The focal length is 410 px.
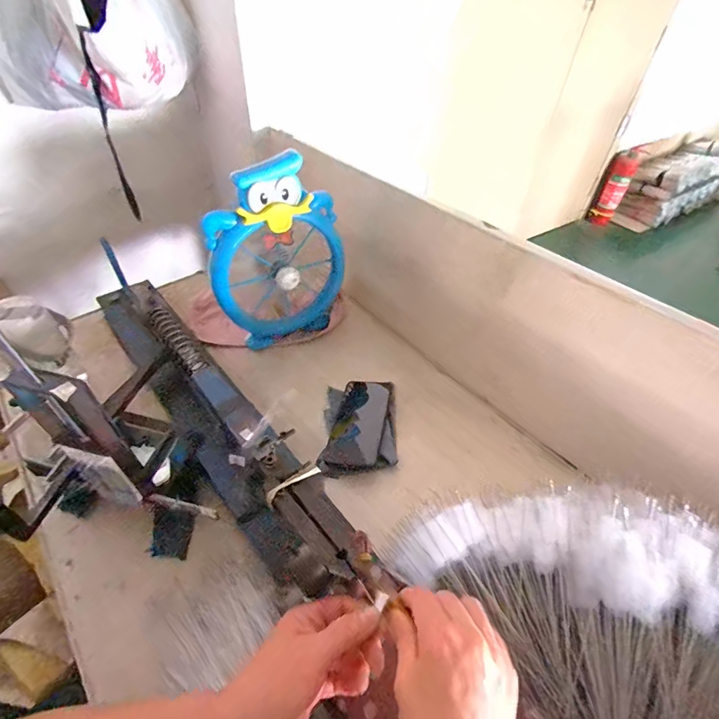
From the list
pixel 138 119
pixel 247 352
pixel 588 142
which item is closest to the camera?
pixel 247 352

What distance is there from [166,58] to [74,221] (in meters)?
0.578

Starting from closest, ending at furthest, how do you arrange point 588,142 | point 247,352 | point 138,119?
point 247,352
point 138,119
point 588,142

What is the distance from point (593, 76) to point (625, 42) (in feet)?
0.530

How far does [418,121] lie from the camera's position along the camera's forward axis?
138.7cm

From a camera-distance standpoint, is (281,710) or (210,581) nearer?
(281,710)

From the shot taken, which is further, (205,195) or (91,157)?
(205,195)

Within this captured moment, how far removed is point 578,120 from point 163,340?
92.86 inches

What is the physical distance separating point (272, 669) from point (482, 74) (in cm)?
196.8

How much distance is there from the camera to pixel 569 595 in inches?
15.69

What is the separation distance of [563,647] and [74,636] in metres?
0.517

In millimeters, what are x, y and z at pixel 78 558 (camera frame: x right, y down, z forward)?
(-348, 246, 503)

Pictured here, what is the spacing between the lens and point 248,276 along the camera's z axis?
0.680 meters

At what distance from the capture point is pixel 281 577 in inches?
18.37

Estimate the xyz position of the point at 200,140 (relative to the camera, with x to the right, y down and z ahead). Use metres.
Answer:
(-0.453, -0.623, 1.158)

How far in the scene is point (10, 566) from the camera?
0.585m

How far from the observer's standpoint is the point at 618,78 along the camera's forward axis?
6.549 feet

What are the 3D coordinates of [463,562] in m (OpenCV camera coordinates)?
(0.110, 0.214, 0.429)

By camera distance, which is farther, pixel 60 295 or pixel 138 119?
pixel 60 295

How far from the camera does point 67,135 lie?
0.918 metres

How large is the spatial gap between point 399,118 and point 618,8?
1.263 metres

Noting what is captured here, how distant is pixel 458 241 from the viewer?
58.0 centimetres

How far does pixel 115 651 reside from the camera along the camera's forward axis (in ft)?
1.461
